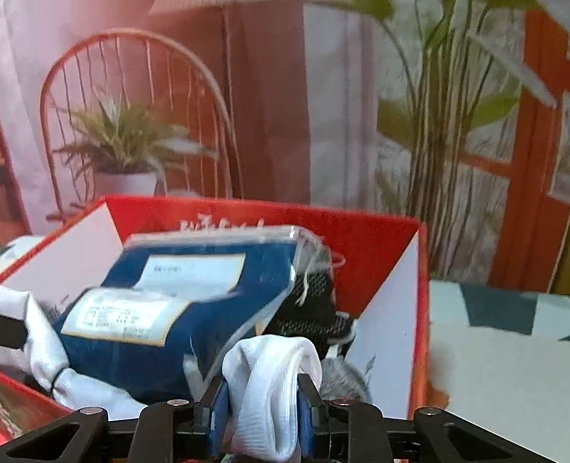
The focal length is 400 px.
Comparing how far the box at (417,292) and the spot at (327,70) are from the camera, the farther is the spot at (327,70).
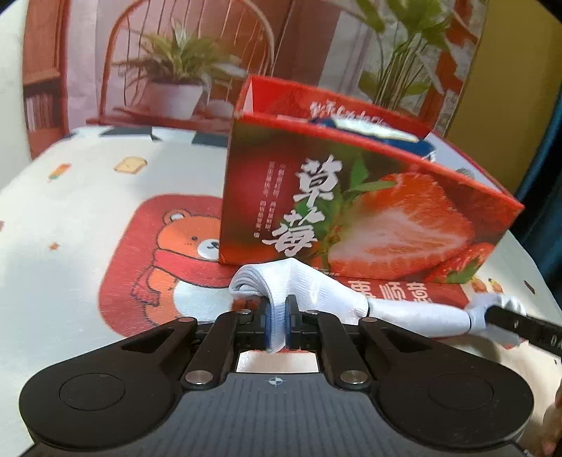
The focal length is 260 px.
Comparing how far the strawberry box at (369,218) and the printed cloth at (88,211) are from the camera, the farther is the printed cloth.
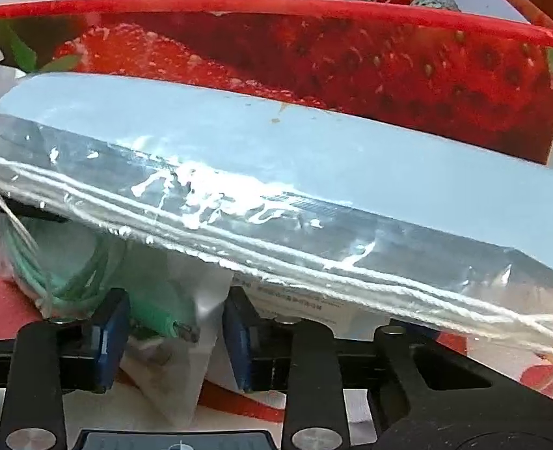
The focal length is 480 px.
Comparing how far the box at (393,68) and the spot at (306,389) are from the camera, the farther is the box at (393,68).
